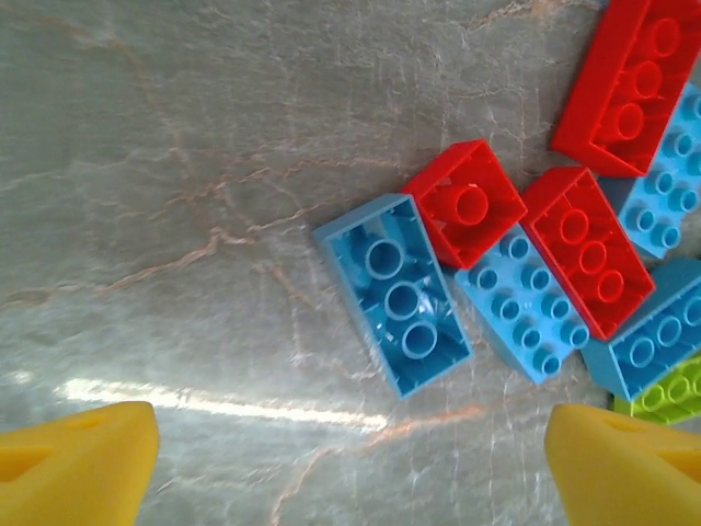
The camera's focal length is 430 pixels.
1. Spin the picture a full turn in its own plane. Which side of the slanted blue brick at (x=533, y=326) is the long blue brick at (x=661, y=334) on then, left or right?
Right.
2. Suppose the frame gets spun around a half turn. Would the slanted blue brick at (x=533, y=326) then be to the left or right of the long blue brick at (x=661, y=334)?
Right.
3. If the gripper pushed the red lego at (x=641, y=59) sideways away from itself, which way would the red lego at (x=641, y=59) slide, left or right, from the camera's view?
Right.
